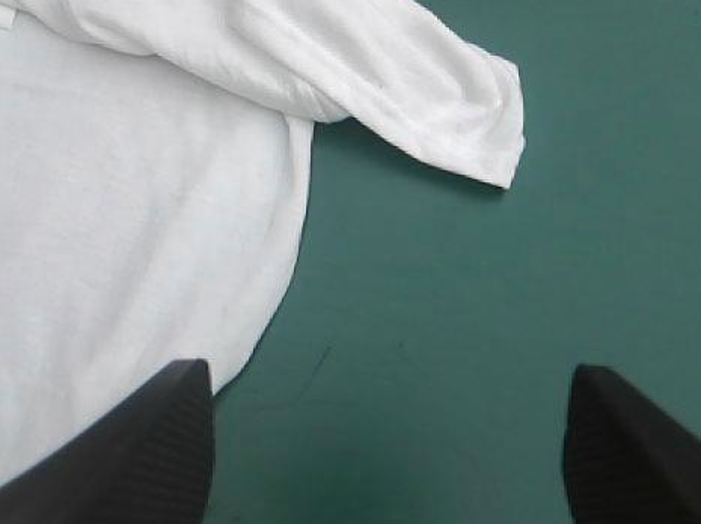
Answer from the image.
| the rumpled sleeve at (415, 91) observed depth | 36.9 cm |
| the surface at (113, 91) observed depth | 38.6 cm |
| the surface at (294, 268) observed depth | 37.2 cm |
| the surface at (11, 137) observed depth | 37.7 cm |
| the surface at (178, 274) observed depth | 35.3 cm |
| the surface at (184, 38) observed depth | 37.0 cm |
